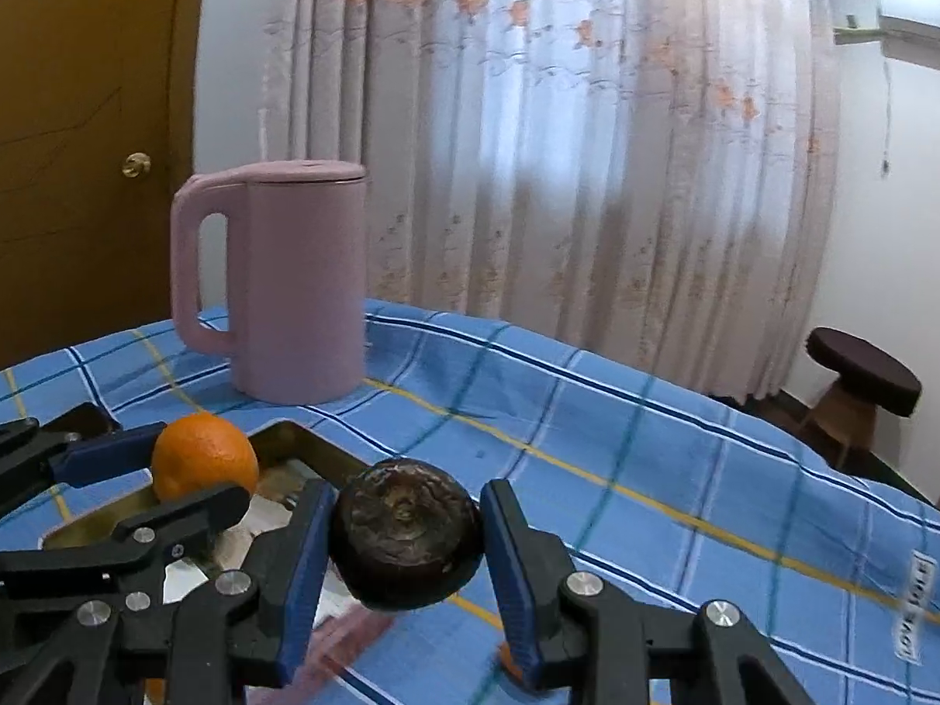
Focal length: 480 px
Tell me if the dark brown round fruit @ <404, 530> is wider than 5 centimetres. no
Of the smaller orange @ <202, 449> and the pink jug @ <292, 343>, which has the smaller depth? the smaller orange
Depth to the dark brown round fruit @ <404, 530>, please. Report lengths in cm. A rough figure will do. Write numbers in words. eleven centimetres
